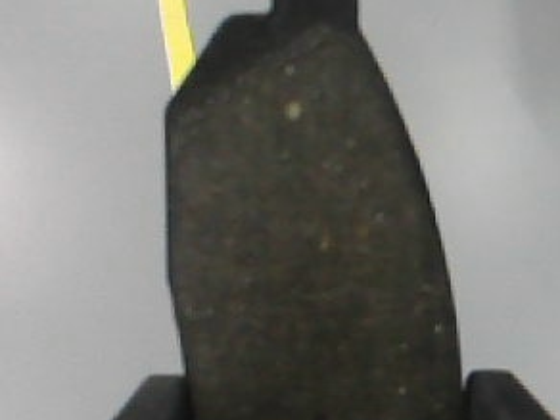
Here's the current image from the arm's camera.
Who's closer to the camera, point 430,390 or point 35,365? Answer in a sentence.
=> Point 430,390 is closer.
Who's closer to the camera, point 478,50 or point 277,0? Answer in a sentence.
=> Point 277,0 is closer.
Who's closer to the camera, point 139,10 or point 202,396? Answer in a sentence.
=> Point 202,396 is closer.
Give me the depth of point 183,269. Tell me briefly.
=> Somewhere near 11.9 cm.
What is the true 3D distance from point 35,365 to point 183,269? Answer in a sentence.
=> I'd say 130.4 cm.
